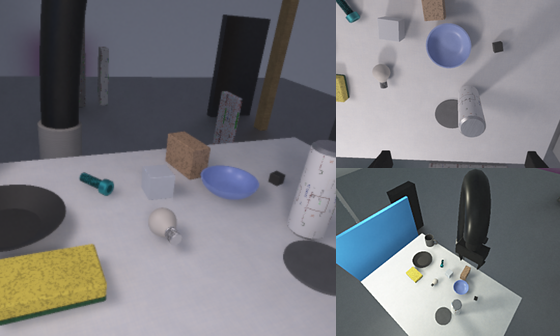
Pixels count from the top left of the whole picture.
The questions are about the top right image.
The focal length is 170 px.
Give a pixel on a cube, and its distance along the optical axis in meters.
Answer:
(497,46), 0.361 meters

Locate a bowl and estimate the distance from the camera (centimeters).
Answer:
(448,46), 38.2 centimeters

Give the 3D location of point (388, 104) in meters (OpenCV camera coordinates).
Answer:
(-0.158, 0.054, 0.463)

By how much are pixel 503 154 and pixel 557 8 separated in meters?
0.431

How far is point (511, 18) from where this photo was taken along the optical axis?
352mm

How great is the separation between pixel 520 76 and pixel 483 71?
9.4 centimetres

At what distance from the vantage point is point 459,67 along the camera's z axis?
16.06 inches

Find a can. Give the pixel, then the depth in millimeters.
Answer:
(470, 112), 319 millimeters

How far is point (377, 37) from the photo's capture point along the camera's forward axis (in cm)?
38.6

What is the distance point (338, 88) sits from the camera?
1.378 ft

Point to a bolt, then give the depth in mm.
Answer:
(348, 11), 348 mm

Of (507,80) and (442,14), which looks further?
(507,80)

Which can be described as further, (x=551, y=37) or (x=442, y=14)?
(x=551, y=37)

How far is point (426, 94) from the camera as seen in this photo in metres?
0.445

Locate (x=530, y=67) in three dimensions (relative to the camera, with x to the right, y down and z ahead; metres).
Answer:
(0.201, -0.039, 0.399)

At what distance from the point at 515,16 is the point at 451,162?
1785mm

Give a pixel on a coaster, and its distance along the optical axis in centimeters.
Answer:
(447, 113), 46.4 centimeters

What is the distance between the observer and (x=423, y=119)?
481mm

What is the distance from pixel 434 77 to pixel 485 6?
0.197 metres

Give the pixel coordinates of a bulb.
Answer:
[381,75]

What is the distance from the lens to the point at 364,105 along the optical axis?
1.540 feet

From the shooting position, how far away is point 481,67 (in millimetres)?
405
